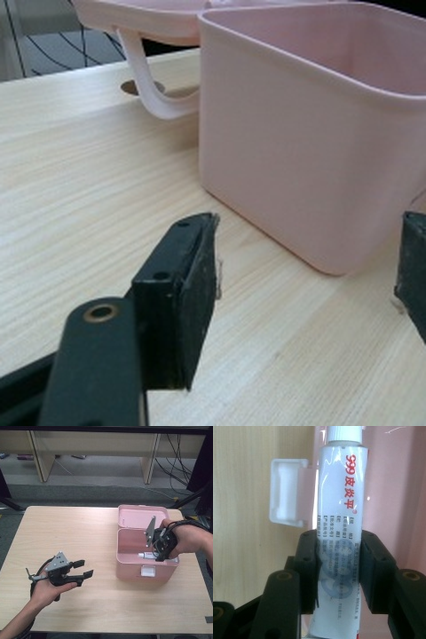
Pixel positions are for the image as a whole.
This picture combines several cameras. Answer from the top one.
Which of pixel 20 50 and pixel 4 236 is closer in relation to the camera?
pixel 4 236

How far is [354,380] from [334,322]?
0.036 m

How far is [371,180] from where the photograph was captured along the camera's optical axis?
0.192 metres

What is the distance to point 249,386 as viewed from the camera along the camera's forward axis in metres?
0.187

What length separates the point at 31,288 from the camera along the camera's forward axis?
23.2cm

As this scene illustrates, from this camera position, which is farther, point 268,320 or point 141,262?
point 141,262

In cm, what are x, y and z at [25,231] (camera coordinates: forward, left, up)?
(26.7, 11.8, -1.2)

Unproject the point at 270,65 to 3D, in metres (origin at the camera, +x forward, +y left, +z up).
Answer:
(0.204, -0.031, 0.080)

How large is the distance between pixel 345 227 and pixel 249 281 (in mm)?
68

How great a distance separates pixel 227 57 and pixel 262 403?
0.620 ft

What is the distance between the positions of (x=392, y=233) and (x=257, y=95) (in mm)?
152

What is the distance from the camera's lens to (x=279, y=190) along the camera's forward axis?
240mm

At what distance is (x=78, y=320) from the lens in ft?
0.229

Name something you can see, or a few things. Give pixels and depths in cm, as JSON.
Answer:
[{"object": "pink box", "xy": [345, 125], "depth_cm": 18.2}]

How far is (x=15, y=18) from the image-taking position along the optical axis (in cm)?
144.0

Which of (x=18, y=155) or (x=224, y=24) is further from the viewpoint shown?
(x=18, y=155)

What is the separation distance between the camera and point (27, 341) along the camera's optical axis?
20.6 cm

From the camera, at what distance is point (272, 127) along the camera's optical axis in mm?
223
